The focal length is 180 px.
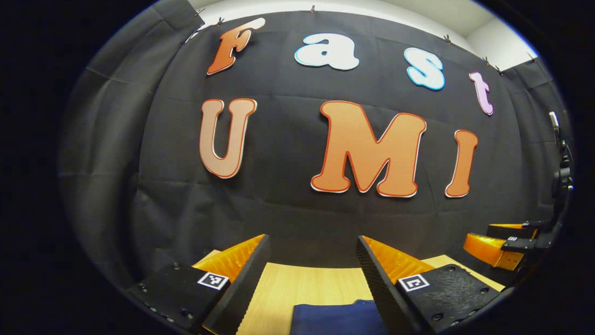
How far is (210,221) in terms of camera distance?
652 millimetres

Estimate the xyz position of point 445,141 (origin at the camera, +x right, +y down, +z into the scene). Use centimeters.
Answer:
(52.3, -10.5, 44.5)

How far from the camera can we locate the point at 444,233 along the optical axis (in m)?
0.447

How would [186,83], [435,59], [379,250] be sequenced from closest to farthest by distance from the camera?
[379,250] < [435,59] < [186,83]

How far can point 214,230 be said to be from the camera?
2.139ft

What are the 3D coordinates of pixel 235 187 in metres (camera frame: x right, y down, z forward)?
(-0.225, 0.081, 0.597)

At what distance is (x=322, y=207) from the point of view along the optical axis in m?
0.552

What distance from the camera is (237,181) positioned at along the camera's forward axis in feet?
1.937

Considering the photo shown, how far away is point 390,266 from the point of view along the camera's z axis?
0.081m

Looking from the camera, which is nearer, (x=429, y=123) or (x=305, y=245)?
(x=429, y=123)

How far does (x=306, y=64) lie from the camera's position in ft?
1.609

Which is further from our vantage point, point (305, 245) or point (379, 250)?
point (305, 245)

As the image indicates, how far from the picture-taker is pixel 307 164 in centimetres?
53.6

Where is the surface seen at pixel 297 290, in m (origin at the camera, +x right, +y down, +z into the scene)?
(-0.017, 0.507, 0.482)

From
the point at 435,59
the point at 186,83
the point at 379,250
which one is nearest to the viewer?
the point at 379,250

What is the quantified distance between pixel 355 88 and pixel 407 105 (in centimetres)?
19.1

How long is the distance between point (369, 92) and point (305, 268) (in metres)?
0.825

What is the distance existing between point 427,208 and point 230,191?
0.736 meters

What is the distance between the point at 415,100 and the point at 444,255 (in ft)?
2.608

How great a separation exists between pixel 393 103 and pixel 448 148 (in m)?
0.279

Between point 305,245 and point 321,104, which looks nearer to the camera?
point 321,104

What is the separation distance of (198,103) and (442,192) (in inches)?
41.15

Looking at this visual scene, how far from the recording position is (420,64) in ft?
1.394
